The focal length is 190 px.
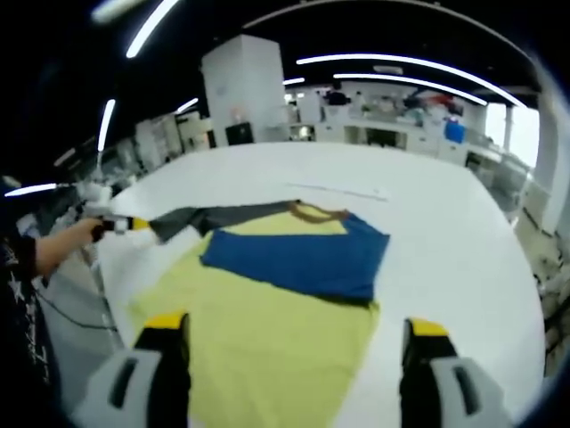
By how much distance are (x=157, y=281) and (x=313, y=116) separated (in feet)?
8.370

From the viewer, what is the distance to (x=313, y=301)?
0.234m

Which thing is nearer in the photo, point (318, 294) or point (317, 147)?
point (318, 294)

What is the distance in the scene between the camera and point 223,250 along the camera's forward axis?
12.97 inches

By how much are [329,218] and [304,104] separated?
2.380 meters

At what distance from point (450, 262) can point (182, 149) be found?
6745mm

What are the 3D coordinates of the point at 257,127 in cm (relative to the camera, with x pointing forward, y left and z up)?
(254.4, 53.6, 161.2)

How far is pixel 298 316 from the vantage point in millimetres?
218

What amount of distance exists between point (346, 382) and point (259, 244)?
0.257 meters

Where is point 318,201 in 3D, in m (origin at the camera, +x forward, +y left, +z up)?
(0.446, -0.062, 0.071)

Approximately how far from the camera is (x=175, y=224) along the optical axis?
0.436 meters

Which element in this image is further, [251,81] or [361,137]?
[361,137]

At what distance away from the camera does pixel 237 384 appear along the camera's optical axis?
14.9 centimetres

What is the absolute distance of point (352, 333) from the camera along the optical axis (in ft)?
0.623

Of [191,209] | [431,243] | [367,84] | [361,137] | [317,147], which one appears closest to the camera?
[431,243]

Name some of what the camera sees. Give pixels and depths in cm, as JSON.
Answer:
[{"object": "dark sleeve", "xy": [214, 217], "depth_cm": 43.9}, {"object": "white table", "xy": [445, 232], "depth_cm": 29.6}, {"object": "collar", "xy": [312, 211], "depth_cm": 40.0}]

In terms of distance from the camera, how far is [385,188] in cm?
46.7

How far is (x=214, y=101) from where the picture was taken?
2.421 meters
